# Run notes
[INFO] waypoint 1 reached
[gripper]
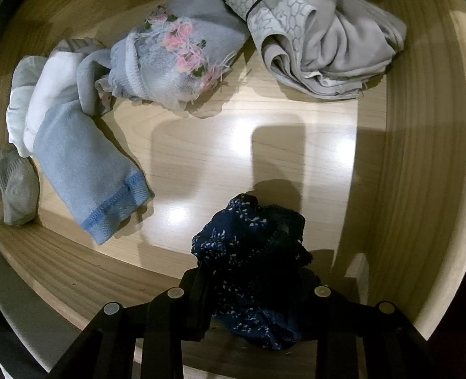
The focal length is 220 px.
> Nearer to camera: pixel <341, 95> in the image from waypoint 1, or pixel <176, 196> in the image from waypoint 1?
Pixel <341, 95> in the image from waypoint 1.
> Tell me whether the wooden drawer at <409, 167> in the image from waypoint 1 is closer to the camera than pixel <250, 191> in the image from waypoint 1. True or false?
True.
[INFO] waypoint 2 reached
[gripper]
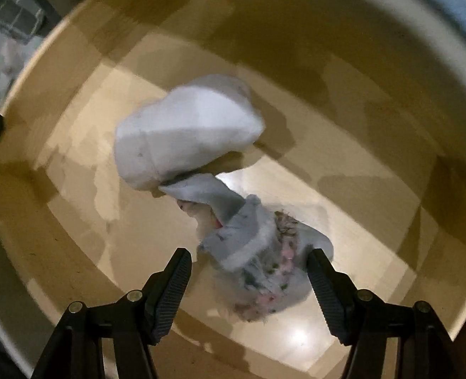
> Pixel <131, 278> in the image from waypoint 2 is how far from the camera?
0.148m.
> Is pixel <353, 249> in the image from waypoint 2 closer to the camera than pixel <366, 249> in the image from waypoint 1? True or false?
True.
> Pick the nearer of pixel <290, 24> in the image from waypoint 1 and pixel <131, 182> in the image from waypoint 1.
Pixel <290, 24> in the image from waypoint 1.
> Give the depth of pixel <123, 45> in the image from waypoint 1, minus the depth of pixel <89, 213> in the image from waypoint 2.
-0.023m.
